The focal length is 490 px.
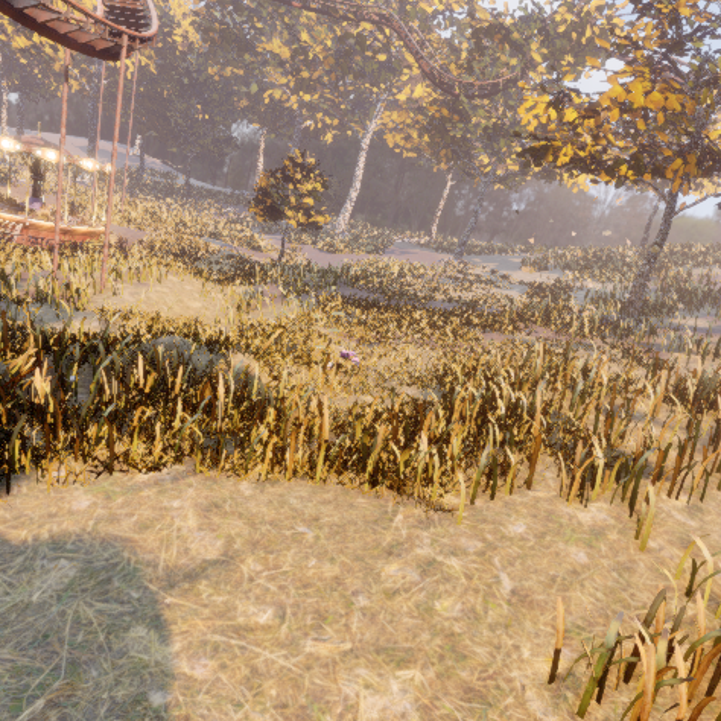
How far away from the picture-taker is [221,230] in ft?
150

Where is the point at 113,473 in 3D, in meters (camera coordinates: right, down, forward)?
(-3.97, 1.82, 7.44)

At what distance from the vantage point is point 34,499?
644 cm

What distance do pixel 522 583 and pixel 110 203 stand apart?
19.5 m

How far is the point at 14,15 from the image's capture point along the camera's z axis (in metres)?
14.1

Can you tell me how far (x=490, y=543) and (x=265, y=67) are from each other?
61897 mm

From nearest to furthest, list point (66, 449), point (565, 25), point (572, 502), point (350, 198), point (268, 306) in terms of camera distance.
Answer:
point (66, 449)
point (572, 502)
point (268, 306)
point (565, 25)
point (350, 198)

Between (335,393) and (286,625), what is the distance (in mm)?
8278

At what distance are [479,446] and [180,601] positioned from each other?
21.7 feet

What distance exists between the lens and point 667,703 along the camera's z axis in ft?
15.9

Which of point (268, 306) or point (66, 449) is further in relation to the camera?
point (268, 306)

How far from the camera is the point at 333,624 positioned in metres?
5.35

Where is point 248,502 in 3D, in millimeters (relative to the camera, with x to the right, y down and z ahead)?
(-1783, 2266, 7478)

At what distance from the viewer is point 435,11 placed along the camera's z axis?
53883 millimetres

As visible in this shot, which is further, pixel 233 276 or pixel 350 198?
pixel 350 198

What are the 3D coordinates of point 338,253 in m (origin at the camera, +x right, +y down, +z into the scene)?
(-2.10, -9.39, 43.84)

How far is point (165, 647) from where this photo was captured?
4.76m

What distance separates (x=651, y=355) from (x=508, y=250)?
36556mm

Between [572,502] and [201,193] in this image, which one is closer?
[572,502]

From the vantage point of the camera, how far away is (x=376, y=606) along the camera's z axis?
570 cm

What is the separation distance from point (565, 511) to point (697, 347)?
14.7 meters

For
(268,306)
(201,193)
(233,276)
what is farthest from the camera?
(201,193)

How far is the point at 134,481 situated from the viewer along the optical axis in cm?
739
